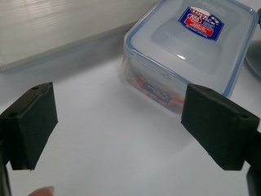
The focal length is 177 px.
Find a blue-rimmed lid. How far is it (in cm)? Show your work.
Location: (189, 49)
Opposite edges: (144, 17), (244, 53)
Span in pixels = √((244 − 144)² + (53 − 17)²) = 106 px
Physical span ≈ 12.3 cm
Distance from the camera = focal length × physical span / span in pixels = 177 × 12.3 / 106 = 20.5 cm
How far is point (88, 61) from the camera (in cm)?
25.6
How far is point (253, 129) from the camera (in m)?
0.071
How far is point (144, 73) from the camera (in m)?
0.199
